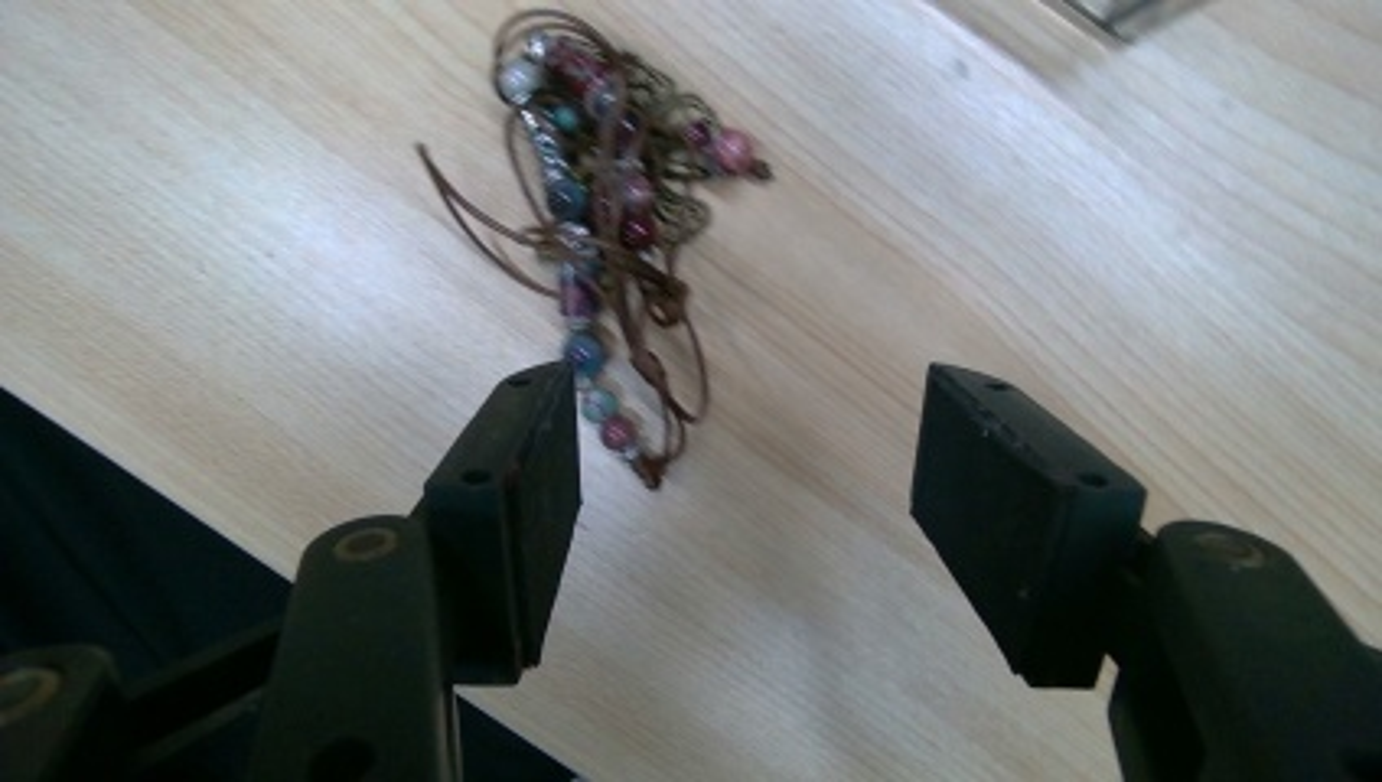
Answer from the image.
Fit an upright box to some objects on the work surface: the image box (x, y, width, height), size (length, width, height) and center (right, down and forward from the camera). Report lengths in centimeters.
1. beaded cord necklace: [417, 10, 355, 479]; [9.6, 6.0, 1.9]; [-1.5, -3.4, 14.4] cm

